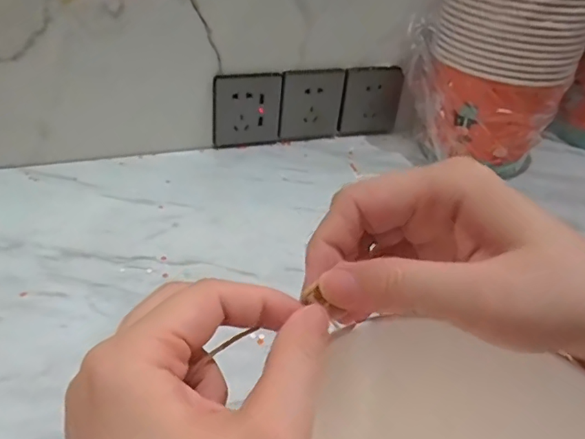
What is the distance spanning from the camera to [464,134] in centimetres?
60.9

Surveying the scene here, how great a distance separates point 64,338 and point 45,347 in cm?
1.4

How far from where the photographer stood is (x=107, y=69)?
549mm

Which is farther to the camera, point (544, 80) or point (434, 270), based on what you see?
point (544, 80)

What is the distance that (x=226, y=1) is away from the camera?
551 mm

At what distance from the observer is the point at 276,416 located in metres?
0.155

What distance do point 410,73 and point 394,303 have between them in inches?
18.66

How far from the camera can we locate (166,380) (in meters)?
0.157

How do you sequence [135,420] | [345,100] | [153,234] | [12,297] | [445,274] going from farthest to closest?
[345,100]
[153,234]
[12,297]
[445,274]
[135,420]

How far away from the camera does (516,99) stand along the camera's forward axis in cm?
56.6

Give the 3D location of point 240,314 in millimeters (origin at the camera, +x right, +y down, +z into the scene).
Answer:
(-20, 36, 194)

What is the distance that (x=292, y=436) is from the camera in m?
0.153

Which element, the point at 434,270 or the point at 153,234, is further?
the point at 153,234

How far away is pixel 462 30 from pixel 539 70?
0.305 ft

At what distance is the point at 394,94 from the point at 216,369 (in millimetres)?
566

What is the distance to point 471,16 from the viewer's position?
560 millimetres

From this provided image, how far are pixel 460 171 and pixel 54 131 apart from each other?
0.495 metres

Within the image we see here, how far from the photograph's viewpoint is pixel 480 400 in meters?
0.298

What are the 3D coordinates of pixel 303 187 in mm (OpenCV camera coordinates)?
(13, -37, 592)

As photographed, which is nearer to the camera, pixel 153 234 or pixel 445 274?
pixel 445 274

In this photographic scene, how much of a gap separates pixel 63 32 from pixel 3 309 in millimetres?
280

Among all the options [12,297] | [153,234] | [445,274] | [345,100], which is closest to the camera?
[445,274]

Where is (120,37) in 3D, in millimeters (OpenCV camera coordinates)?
(-180, -190, 537)
